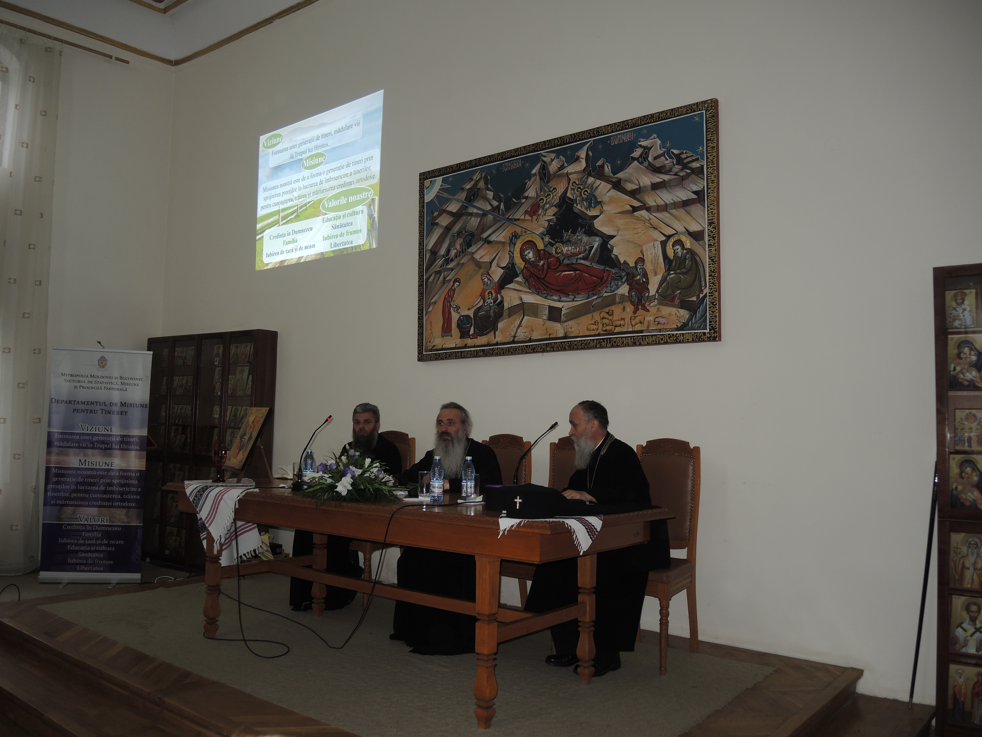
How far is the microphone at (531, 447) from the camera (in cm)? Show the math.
Edge pixels: (555, 422), (512, 482)
Real span across the view ≈ 35.6 cm
Span in the image = √((555 - 512)² + (482 - 422)²) = 74 px
Focal length ≈ 790 px
Distance from the camera = focal length × real span / span in the image = 790 × 35.6 / 74 = 380.1 cm
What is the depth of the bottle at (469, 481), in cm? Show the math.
Edge pixels: (468, 455), (468, 500)
Real span across the view ≈ 21.7 cm
Span in the image = 500 - 455 = 45 px
Distance from the camera = focal length × real span / span in the image = 790 × 21.7 / 45 = 381.0 cm
